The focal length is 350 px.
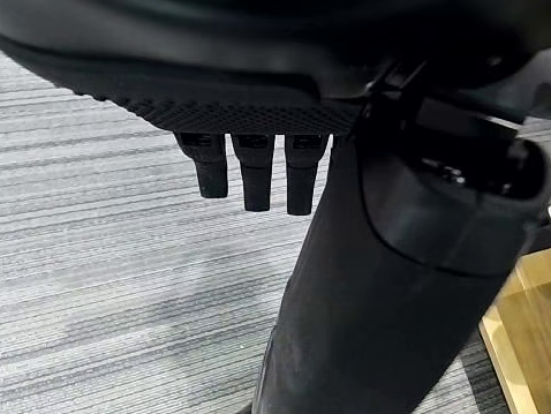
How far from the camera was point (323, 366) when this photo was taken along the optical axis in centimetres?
6.1

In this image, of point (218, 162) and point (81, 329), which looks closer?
point (218, 162)

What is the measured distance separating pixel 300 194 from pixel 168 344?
41.6cm

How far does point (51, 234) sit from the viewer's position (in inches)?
20.73

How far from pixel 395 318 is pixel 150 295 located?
523 millimetres

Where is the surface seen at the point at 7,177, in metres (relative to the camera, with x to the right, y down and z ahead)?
(-0.401, -0.045, 0.540)

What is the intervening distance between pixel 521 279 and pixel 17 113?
0.808 m

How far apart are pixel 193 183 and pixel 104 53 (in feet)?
1.733

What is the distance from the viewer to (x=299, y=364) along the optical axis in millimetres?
65

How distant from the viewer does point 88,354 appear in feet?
1.619

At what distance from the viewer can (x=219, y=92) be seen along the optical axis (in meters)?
0.063

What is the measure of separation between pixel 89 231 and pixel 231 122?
526 millimetres

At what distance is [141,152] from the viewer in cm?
57.3

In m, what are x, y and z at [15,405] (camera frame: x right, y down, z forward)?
(-0.335, 0.256, 0.468)

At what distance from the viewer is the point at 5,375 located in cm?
47.5

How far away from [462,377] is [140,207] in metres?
0.579

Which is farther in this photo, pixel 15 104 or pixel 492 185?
pixel 15 104

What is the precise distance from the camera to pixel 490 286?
49mm

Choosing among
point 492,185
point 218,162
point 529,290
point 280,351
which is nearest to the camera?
point 492,185

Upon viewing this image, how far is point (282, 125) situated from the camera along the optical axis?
0.080 m

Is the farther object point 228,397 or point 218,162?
point 228,397

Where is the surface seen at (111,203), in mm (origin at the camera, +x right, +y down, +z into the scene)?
(-252, -6, 549)

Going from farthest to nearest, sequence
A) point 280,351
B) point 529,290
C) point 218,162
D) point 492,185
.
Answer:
point 529,290, point 218,162, point 280,351, point 492,185
